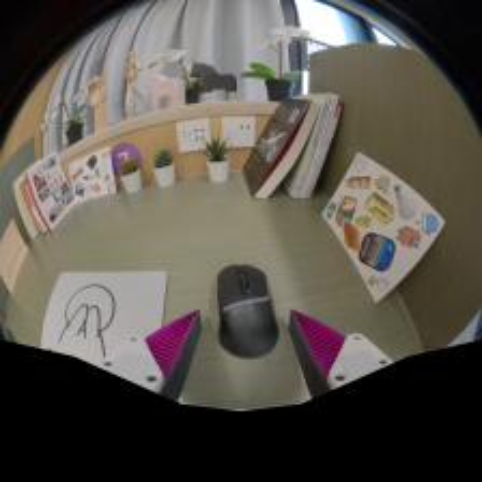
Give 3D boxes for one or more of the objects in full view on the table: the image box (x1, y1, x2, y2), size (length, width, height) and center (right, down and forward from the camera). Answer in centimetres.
- black computer mouse: [217, 265, 278, 357], [9.6, 5.4, 3.7], [0.4, 7.1, 18.6] cm

